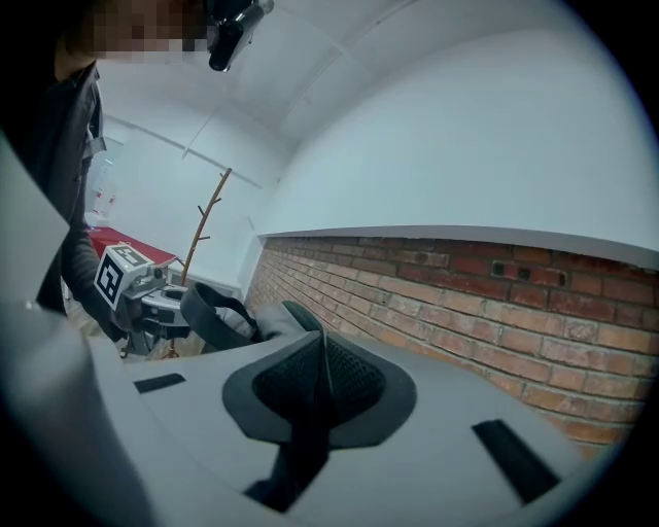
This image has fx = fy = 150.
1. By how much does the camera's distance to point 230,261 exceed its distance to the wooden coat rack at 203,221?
43.5 inches
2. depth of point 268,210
82.2 inches
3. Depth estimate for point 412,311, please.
18.3 inches
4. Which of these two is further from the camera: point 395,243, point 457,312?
point 395,243
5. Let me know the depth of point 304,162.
63.0 inches
